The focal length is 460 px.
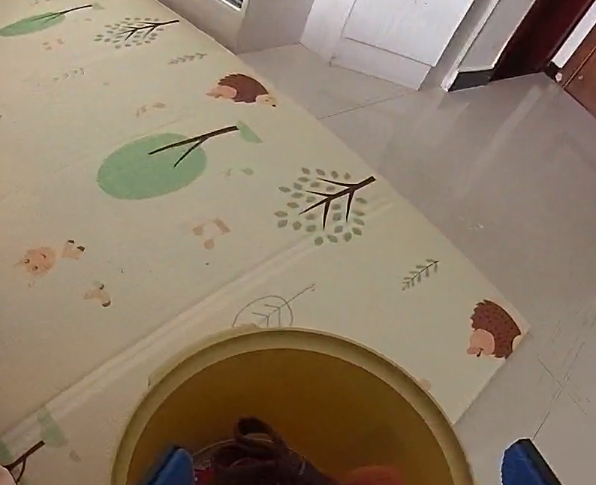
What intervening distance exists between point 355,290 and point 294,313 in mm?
121

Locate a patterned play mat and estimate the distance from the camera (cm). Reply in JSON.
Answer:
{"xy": [106, 149], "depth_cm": 81.6}

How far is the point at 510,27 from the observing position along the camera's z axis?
1.306 metres

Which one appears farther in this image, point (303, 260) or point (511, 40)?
point (511, 40)

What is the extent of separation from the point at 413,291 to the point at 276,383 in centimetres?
44.3

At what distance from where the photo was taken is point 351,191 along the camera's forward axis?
91.5 cm

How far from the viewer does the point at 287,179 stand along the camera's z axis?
88.4cm

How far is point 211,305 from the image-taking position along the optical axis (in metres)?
0.669

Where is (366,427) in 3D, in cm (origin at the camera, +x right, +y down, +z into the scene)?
(6.4, 17.6, 41.3)

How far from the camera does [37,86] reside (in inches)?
35.11

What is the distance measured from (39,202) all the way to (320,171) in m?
0.537

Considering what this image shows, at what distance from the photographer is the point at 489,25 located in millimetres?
1223

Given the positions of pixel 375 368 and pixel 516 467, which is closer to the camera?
pixel 516 467

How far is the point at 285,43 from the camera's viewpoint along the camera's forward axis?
1268 millimetres

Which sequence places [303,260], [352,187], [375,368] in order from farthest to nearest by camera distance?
[352,187] → [303,260] → [375,368]

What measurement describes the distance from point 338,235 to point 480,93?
1.002 meters

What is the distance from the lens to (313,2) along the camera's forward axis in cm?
120.0

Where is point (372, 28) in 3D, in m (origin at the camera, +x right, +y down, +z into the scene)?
(0.186, -0.596, 1.168)
